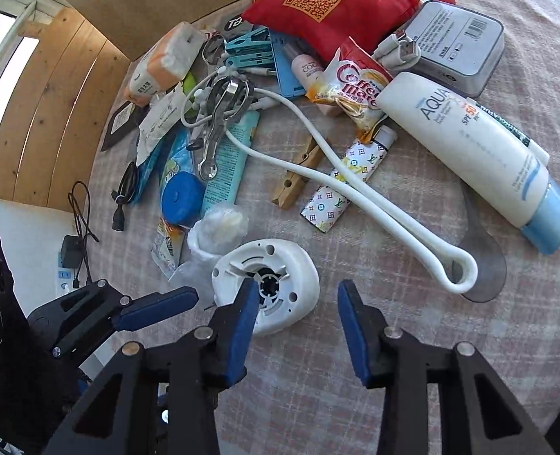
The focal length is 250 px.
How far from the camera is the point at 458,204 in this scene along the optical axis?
125 mm

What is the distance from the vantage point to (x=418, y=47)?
0.11 m

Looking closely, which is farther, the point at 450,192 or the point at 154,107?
the point at 154,107

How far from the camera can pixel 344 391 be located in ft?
0.48

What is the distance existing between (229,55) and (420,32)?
0.581ft

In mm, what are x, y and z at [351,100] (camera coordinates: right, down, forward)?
(44, -79, 139)

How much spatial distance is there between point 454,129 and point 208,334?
0.15 meters

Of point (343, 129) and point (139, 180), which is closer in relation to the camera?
point (343, 129)

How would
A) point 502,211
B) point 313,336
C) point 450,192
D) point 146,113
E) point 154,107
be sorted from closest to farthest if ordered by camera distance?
1. point 502,211
2. point 450,192
3. point 313,336
4. point 154,107
5. point 146,113

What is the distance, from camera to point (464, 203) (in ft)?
0.40

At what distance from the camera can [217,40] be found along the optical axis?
23.1cm

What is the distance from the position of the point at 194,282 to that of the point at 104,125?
47.5 cm

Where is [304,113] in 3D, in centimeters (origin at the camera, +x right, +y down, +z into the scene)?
(1.9, -9.0, 18.5)

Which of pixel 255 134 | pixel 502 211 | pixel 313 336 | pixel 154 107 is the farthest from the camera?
pixel 154 107

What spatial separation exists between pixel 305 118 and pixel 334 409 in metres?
0.21

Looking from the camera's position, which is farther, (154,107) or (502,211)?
(154,107)

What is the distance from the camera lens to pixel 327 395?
152mm

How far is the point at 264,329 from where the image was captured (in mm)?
128

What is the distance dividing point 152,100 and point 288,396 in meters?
0.35

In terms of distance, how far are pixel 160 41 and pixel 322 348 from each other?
370 millimetres

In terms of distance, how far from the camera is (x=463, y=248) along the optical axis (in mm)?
118

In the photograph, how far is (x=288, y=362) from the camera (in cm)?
17.0

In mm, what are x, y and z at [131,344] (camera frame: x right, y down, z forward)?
(-53, 41, 70)
